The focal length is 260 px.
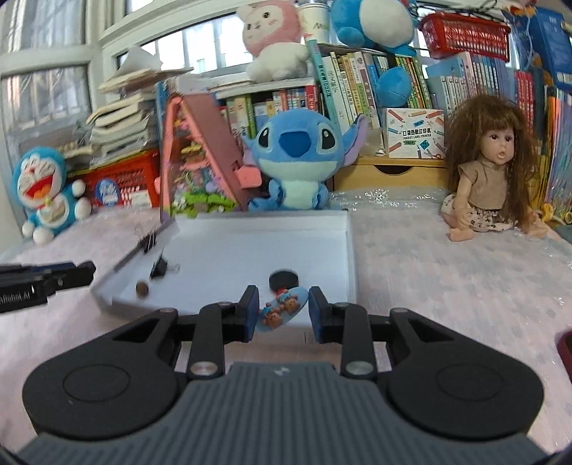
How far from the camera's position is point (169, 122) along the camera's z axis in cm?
39.8

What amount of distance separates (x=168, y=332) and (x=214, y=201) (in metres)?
0.405

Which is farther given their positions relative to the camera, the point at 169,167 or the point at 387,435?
the point at 169,167

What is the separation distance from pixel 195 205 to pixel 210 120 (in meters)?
0.158

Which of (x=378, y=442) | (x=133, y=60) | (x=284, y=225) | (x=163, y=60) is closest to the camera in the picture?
(x=378, y=442)

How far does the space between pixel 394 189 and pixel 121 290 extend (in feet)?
1.589

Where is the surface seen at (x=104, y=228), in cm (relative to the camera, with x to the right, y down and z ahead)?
(-40.5, 0.2, 50.9)

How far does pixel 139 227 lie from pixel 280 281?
364mm

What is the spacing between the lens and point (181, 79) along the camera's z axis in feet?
1.598

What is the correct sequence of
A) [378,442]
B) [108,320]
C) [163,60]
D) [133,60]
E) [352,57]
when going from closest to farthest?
[378,442] < [108,320] < [352,57] < [133,60] < [163,60]

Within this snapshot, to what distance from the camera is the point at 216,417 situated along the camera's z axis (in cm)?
4.0

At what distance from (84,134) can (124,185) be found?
0.742 ft

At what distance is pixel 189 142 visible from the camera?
0.444 metres

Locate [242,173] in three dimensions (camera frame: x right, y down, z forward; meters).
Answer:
(-0.070, -0.095, 0.457)

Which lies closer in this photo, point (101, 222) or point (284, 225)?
point (284, 225)

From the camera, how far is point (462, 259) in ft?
0.987

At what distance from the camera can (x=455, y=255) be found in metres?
0.310

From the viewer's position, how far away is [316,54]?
445mm

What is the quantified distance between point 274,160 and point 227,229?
13.7 centimetres

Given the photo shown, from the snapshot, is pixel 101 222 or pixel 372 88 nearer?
pixel 372 88

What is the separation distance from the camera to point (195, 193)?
0.471 metres

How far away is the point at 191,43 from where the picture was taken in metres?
0.705

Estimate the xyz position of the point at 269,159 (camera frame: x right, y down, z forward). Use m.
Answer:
(-0.021, -0.107, 0.407)
